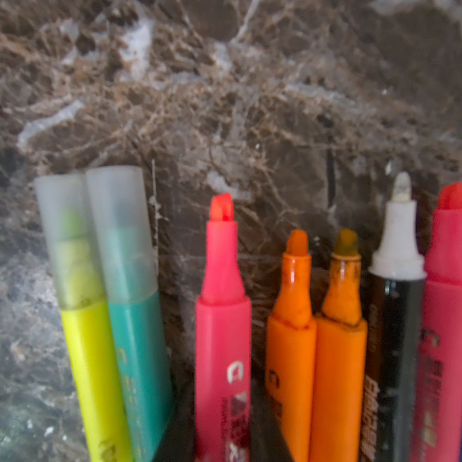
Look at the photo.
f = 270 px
Break down the path from the hand to the yellow pen located at x=86, y=357 into its three gripper-frame parts. Give it in cm.
left: 4.0 centimeters, up: 2.4 centimeters, back: 0.6 centimeters
how about the pink-red pen located at x=222, y=336, up or down from the gripper's centerline in the gripper cam?
up
